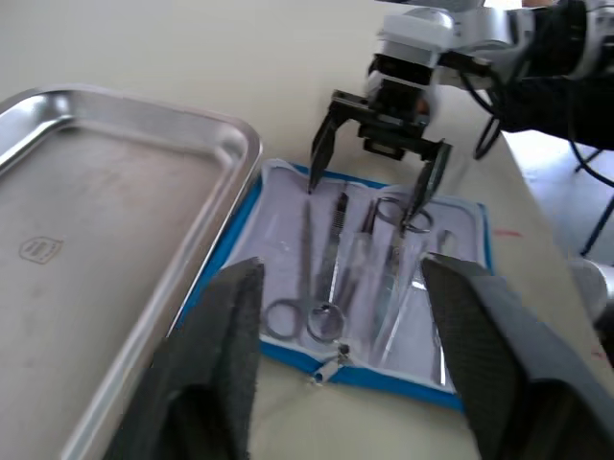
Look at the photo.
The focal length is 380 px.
How far does the camera sit from the spot at <113, 117> in mm? No need to be exact.
325mm
Need depth of the spot at <434, 25> from the camera. (in mm) No need to be exact.
218mm
does the camera sit more than 100mm from the spot at <372, 323>
yes
How much distance lies between the spot at <440, 173> and the spot at <224, 353>, point to point in mm? No need to be exact.
253mm
distance from the spot at <434, 25> to the spot at <507, 229> in mm? No need to be exact.
158mm
Find out if the spot at <224, 353> is farther than 100mm from the camera
no
Give the 3D distance separating the spot at <372, 323> and the spot at <113, 117>. (in mm) No need to be exact.
276mm
